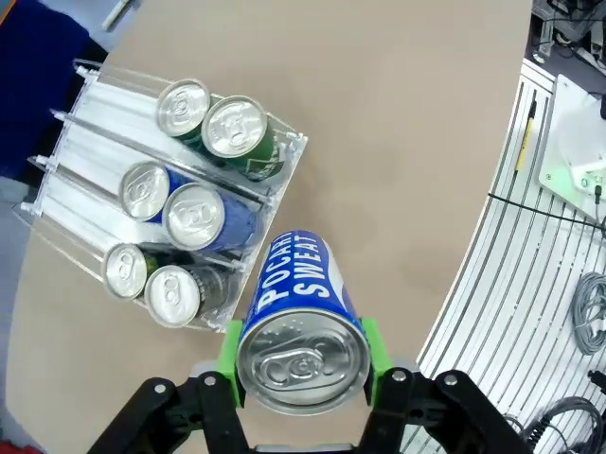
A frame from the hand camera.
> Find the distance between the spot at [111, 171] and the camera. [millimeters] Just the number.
413
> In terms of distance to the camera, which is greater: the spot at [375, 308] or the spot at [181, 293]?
spot at [375, 308]
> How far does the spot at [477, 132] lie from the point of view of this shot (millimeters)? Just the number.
376
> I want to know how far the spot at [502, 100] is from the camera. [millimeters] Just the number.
374
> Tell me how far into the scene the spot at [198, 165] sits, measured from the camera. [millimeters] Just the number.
398
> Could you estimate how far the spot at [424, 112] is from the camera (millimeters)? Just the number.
384
